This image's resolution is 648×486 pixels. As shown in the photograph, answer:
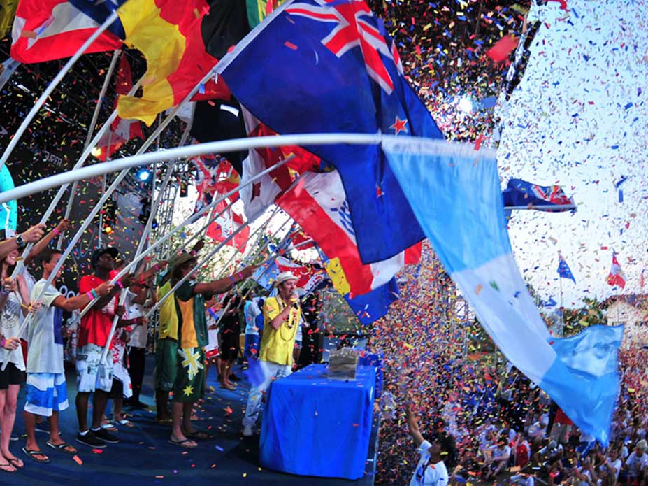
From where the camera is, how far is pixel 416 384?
14.3 meters

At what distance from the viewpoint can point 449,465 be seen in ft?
22.2

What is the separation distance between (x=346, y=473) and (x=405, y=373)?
339 inches

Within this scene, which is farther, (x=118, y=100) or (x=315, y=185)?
(x=315, y=185)

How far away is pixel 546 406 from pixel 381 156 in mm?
10867

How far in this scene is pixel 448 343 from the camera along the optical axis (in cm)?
1608

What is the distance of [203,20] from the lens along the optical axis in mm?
4935

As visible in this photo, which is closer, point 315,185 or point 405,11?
point 315,185

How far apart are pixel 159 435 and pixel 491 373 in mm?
10874

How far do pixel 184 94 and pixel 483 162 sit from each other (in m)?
2.26

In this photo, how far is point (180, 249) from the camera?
33.0 feet

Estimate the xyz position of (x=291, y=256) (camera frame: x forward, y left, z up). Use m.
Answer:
(14.97, 0.65, -0.26)

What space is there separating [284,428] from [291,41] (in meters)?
3.64

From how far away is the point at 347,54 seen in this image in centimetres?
434

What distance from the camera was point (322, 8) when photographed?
4356mm

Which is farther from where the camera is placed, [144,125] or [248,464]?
[144,125]

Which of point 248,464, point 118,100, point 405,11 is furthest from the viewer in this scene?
point 405,11

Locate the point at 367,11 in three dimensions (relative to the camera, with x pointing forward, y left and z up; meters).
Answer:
(4.60, -0.26, 1.41)

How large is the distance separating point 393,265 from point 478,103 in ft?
36.7

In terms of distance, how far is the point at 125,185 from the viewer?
15654 mm

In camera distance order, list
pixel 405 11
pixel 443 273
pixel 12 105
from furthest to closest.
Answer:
pixel 443 273
pixel 405 11
pixel 12 105

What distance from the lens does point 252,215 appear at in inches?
252

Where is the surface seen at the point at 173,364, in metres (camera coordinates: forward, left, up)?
(7.75, 1.54, -1.24)
